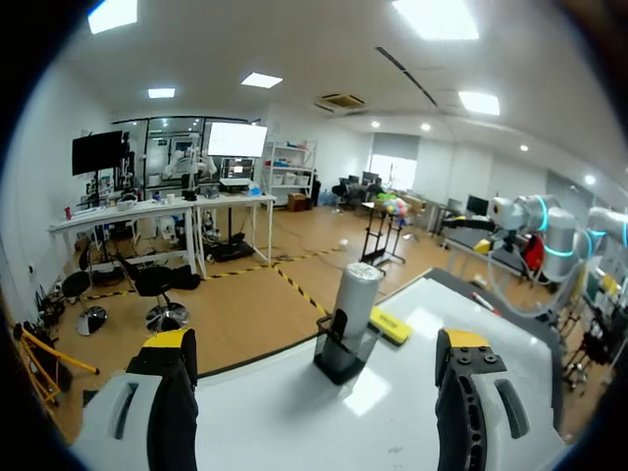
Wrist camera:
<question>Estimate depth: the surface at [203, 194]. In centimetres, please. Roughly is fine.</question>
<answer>It's 174 cm away.</answer>
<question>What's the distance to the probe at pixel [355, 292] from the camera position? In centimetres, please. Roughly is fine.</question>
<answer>The camera is 24 cm from the probe at pixel [355, 292].</answer>
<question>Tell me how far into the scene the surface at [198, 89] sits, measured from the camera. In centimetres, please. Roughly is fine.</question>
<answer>I'd estimate 280 cm.</answer>
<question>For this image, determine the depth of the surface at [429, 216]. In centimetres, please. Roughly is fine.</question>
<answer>457 cm, roughly.</answer>
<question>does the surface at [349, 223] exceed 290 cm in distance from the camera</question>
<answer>Yes.</answer>
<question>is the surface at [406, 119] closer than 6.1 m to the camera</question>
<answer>Yes.</answer>
